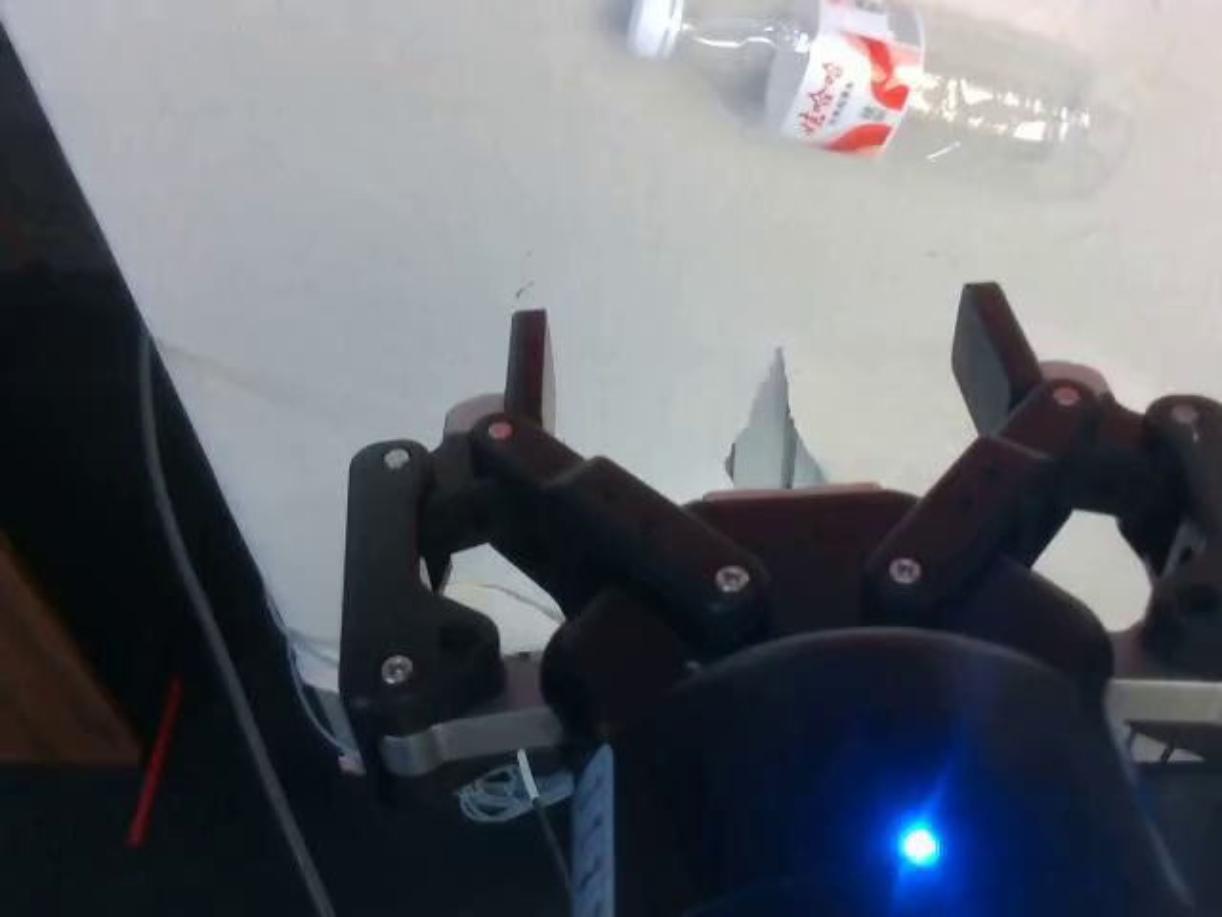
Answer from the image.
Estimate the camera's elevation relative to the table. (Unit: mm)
It's 523 mm up.

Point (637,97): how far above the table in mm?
Its height is 0 mm.

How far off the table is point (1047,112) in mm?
Its height is 29 mm.

